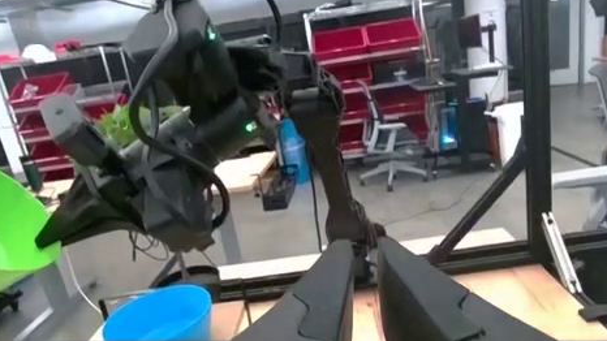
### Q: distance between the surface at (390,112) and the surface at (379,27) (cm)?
94.3

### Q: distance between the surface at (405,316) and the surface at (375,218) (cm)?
347.8

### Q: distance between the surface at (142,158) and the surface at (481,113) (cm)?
445.7

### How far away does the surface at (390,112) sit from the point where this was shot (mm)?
4728

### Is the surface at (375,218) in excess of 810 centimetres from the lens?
No

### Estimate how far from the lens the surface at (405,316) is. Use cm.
7.7

